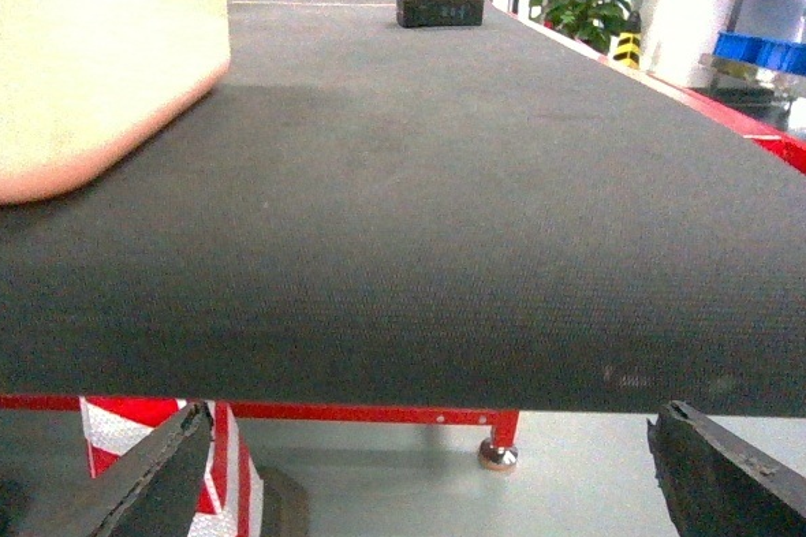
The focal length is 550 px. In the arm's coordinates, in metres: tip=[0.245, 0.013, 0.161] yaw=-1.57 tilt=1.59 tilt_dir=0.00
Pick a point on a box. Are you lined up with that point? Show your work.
Box: pixel (55, 64)
Where the gripper would land if lowered straight down: (420, 511)
Offset right in the picture ≈ -0.139 m
Offset up in the picture ≈ 0.155 m
Picture right, in the arm's axes = (cos(yaw), sin(yaw)) = (cos(-1.57), sin(-1.57)) = (0.001, -1.000)
Picture up, in the arm's axes = (-sin(yaw), cos(yaw)) = (1.000, 0.001)
Move = offset right · picture right + offset up · picture up = -0.139 · (0.001, -1.000) + 0.155 · (1.000, 0.001) = (0.155, 0.139) m
New position = tip + move = (0.245, 0.013) + (0.155, 0.139) = (0.400, 0.152) m
Distance to move = √(0.155² + 0.139²) = 0.208 m
Lined up (within 0.02 m)? 0.208 ≥ 0.02, so no
